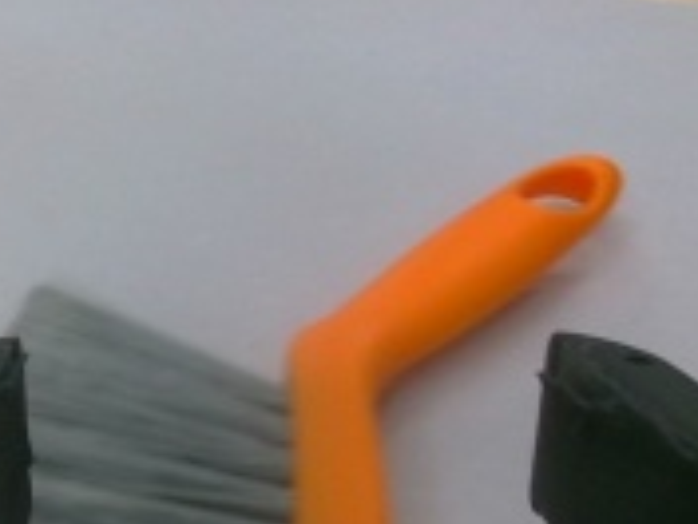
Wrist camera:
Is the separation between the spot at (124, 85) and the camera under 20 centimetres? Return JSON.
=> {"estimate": false}
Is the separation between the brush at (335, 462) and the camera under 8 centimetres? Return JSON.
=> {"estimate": false}
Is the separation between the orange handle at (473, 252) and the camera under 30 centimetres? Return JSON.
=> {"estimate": true}
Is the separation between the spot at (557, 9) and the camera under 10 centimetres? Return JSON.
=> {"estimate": false}
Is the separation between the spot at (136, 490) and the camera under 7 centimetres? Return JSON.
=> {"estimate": false}
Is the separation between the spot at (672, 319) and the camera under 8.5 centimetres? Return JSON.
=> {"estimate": false}
